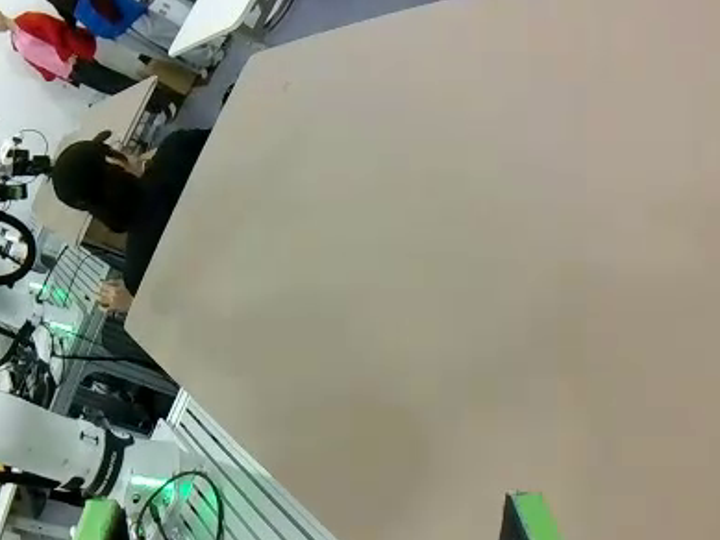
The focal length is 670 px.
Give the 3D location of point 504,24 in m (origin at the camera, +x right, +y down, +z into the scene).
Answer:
(0.159, -0.266, 0.687)

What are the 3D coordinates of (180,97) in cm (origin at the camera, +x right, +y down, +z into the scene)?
(-144.7, -144.4, 527.1)

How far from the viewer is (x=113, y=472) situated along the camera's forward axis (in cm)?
102.6

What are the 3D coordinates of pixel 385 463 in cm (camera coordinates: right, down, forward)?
(2.4, 16.5, 55.9)

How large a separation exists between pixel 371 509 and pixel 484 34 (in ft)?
1.672

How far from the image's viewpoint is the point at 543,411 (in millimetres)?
464

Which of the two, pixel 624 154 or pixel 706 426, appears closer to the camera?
pixel 706 426

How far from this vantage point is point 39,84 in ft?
16.125

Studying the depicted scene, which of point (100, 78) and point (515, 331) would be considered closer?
point (515, 331)

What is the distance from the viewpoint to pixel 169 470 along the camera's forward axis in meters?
1.076

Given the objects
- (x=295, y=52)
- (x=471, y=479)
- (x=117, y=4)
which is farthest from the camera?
(x=117, y=4)

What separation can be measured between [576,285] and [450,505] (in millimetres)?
191

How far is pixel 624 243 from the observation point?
0.470m

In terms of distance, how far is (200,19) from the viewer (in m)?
1.833

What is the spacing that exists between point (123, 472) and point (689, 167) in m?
0.953

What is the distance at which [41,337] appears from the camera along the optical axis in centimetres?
204.3

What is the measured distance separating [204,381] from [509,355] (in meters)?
0.493

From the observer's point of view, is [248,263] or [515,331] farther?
[248,263]

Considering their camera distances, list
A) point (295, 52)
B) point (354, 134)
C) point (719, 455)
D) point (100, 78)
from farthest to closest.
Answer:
point (100, 78)
point (295, 52)
point (354, 134)
point (719, 455)

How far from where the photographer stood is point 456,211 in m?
0.627

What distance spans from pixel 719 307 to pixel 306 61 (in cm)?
82.2

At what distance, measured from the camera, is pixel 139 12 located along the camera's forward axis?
4.596 meters

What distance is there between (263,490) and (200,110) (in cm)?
418.8
